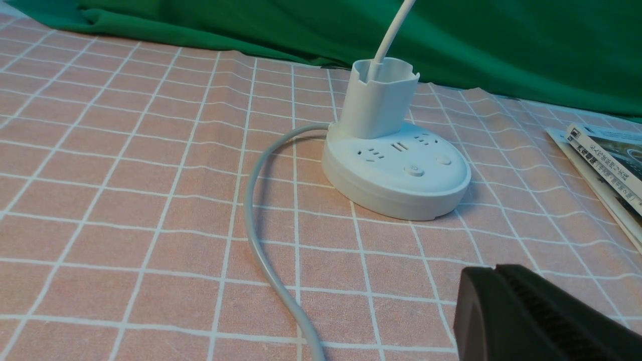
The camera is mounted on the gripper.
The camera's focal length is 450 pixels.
How far does the camera sit from the spot at [111, 81] (cm)?
Around 45.8 centimeters.
distance from the spot at [6, 282] to the spot at [111, 81] (cm)?
~26.7 centimeters
Seen from the camera, which is farther off, the spot at [216, 203] or the spot at [350, 302]?
Probably the spot at [216, 203].
